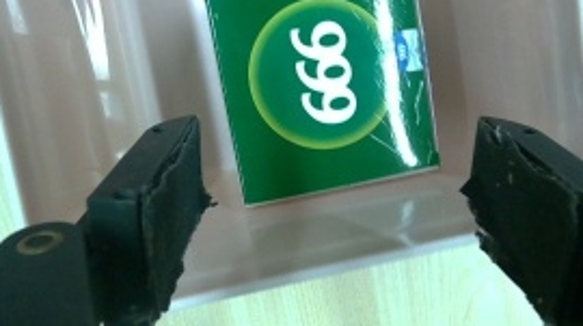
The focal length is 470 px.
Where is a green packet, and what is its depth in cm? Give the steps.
Pixel: (316, 26)
Edge pixels: (224, 88), (423, 50)
Size in pixels = √((423 − 224)² + (88 − 50)²) = 203 px
Real size ≈ 7.4 cm
Depth = focal length × real size / size in pixels = 470 × 7.4 / 203 = 17.1 cm
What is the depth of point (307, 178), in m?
0.172
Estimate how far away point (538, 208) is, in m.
0.079
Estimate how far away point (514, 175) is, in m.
0.086
